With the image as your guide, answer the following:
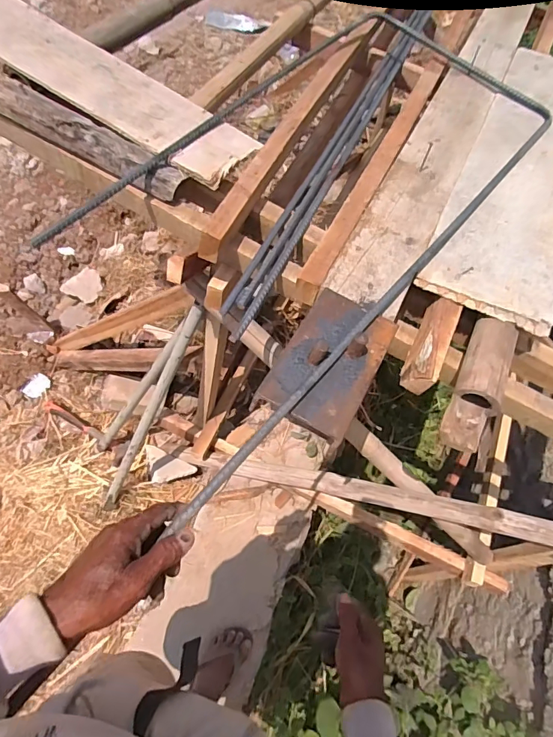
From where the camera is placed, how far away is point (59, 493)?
1449mm

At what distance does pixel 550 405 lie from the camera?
0.694m

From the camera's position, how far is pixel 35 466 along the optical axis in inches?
58.96

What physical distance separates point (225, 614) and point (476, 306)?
1133 millimetres

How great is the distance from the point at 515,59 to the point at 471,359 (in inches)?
36.28

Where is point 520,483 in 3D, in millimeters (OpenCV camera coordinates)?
(897, 421, 1636)

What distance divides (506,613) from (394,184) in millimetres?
1328

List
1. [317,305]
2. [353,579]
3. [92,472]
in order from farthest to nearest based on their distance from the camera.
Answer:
[353,579] > [92,472] > [317,305]

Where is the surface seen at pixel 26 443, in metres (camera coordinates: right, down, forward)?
(-0.862, 0.258, 1.534)

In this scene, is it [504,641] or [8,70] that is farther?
[504,641]

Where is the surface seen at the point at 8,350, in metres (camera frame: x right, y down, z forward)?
(-1.032, -0.068, 1.714)

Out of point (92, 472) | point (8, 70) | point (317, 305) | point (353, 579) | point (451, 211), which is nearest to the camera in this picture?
point (317, 305)

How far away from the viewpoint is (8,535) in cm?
137.4

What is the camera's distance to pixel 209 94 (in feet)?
2.891

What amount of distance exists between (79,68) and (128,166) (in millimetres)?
270

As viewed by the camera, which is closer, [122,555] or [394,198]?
[122,555]

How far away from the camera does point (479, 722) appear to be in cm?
124.7

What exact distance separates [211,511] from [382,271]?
3.479ft

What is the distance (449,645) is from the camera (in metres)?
1.570

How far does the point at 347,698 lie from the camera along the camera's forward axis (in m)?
0.507

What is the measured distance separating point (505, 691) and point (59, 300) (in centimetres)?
206.9

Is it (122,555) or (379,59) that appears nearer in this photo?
(122,555)

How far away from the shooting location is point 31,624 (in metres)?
0.338
